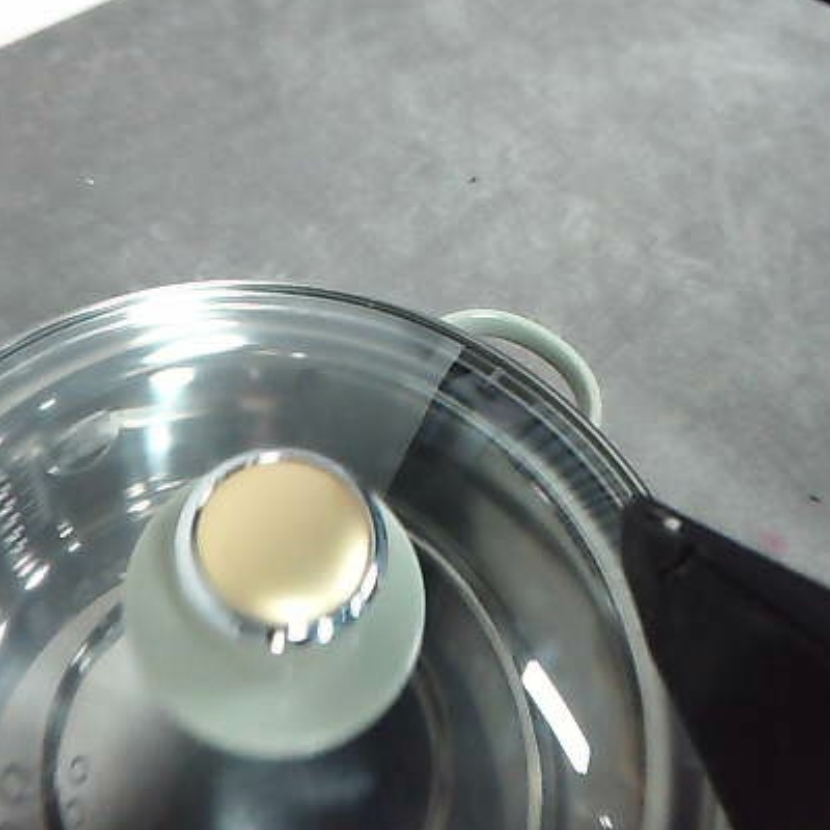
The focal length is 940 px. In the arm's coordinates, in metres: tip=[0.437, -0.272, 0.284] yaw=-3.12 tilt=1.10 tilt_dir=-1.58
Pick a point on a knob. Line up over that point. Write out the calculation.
Knob: pixel (279, 594)
Going straight down, the gripper lands at: (285, 759)
Gap right in the picture ≈ -0.002 m
Gap up in the picture ≈ 0.024 m
Picture right, in the arm's axes = (cos(yaw), sin(yaw)) = (cos(-3.12), sin(-3.12)) = (-1.000, -0.022)
Picture up, in the arm's axes = (-sin(yaw), cos(yaw)) = (0.022, -1.000)
Move = gap right * picture right + gap up * picture up = -0.002 * (-1.000, -0.022) + 0.024 * (0.022, -1.000) = (0.003, -0.024) m
Goal = tip + move = (0.437, -0.272) + (0.003, -0.024) = (0.440, -0.296) m
Distance to move = sqrt(0.003^2 + (-0.024)^2) = 0.024 m
Lined up before moving (within 0.02 m)? 0.024 >= 0.02, so no
